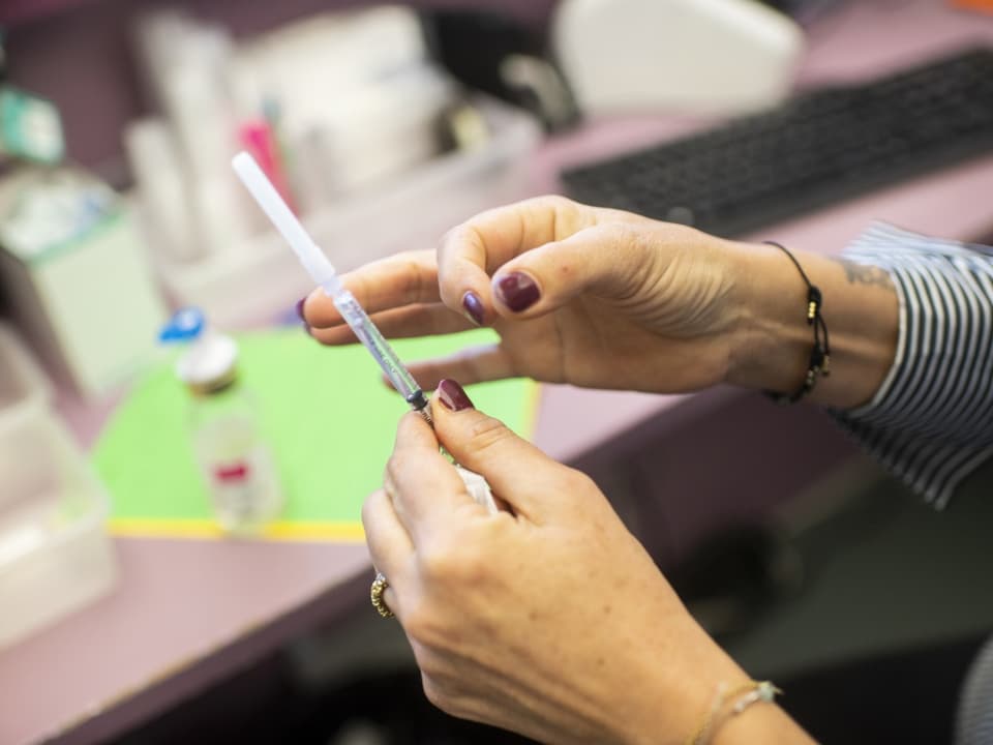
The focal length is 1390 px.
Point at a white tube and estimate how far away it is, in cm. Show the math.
Pixel: (287, 224)
Edge pixels: (237, 154), (338, 294)
Size in pixels = sqrt((338 - 237)^2 + (294 - 154)^2) = 173 px
True size: about 5.9 cm
Depth = focal length * true size / size in pixels = 1390 * 5.9 / 173 = 47.4 cm
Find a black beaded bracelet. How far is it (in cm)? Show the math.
Pixel: (818, 338)
Edge pixels: (783, 245), (808, 392)
Size in pixels = sqrt((808 - 783)^2 + (392 - 245)^2) = 149 px
True size: about 6.0 cm
Depth = focal length * true size / size in pixels = 1390 * 6.0 / 149 = 56.0 cm
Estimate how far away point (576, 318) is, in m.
0.543
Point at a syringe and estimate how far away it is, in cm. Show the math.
Pixel: (345, 304)
Edge pixels: (237, 155), (494, 509)
Size in pixels = sqrt((494 - 237)^2 + (509 - 155)^2) = 437 px
True size: about 14.8 cm
Depth = focal length * true size / size in pixels = 1390 * 14.8 / 437 = 47.1 cm
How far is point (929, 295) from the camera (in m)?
0.565
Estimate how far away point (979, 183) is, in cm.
69.1
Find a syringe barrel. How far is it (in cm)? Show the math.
Pixel: (378, 346)
Edge pixels: (338, 292), (417, 407)
Size in pixels = sqrt((417 - 338)^2 + (407 - 292)^2) = 140 px
True size: about 4.7 cm
Depth = focal length * true size / size in pixels = 1390 * 4.7 / 140 = 46.7 cm
